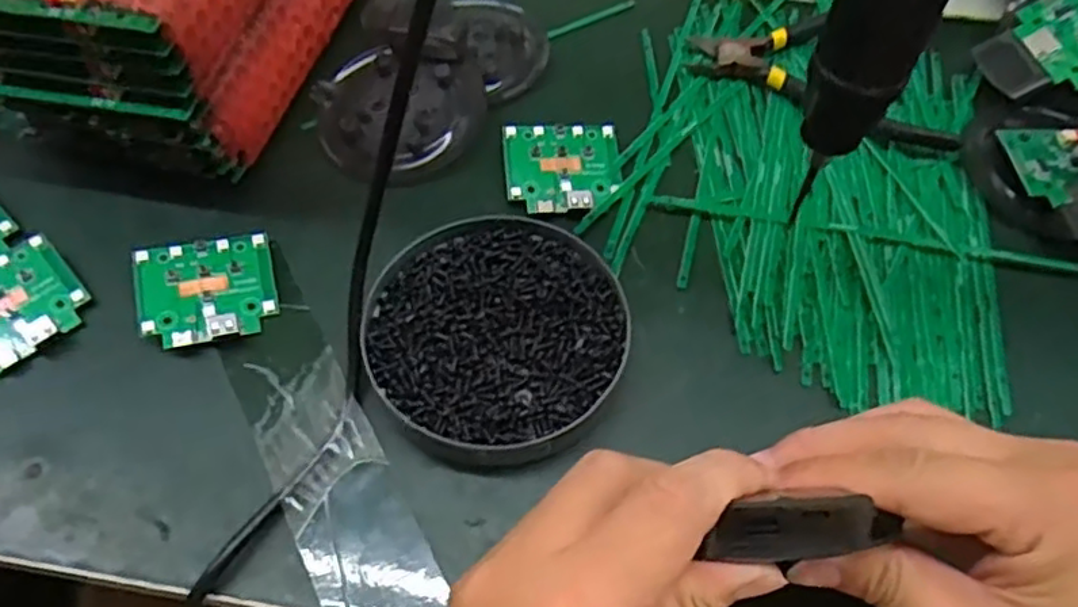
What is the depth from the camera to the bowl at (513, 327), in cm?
34.1
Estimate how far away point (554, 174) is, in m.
0.390
